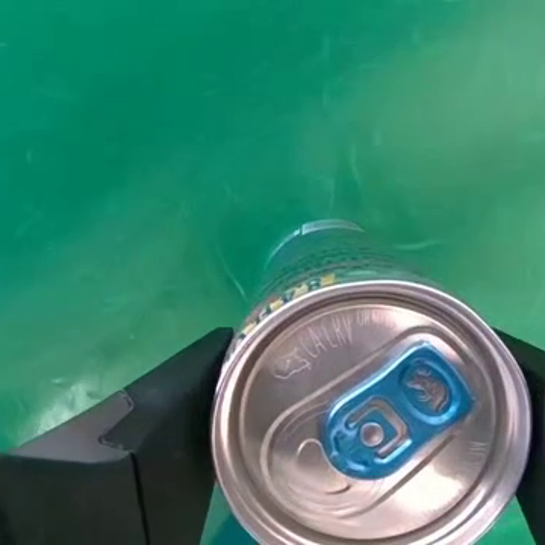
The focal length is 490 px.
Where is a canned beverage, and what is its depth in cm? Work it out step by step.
Position in the image: (371, 421)
Edge pixels: (220, 383), (524, 383)
Apparent span = 524 - 220 = 304 px
Real span ≈ 5.0 cm
Depth = focal length · real span / apparent span = 490 · 5.0 / 304 = 8.1 cm
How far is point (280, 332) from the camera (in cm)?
8.0
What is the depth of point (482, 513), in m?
0.082
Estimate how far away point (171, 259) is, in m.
0.219
